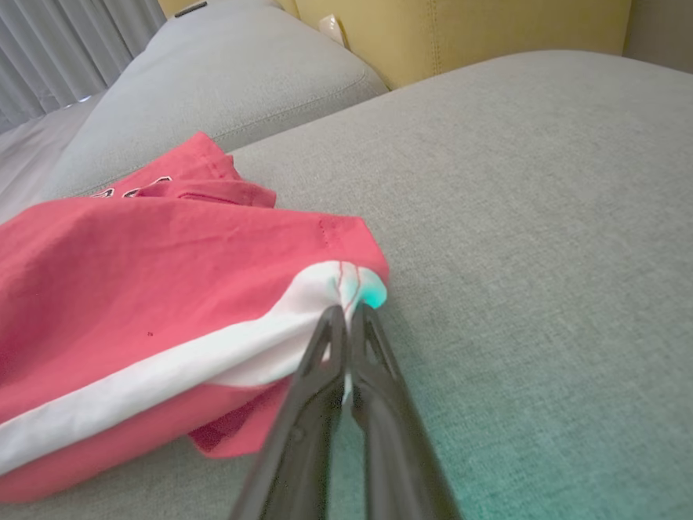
- the shorts at <78, 285> distance from viewpoint: 0.154 m.
- pixel <237, 33> ↔ the shorts at <78, 285> distance: 0.926 m.
- pixel <632, 169> distance to camera: 0.198 m.
- nearest to cam (pixel <414, 227>|pixel <339, 108>): Pixel <414, 227>.
- camera range to pixel <382, 368>: 0.081 m.
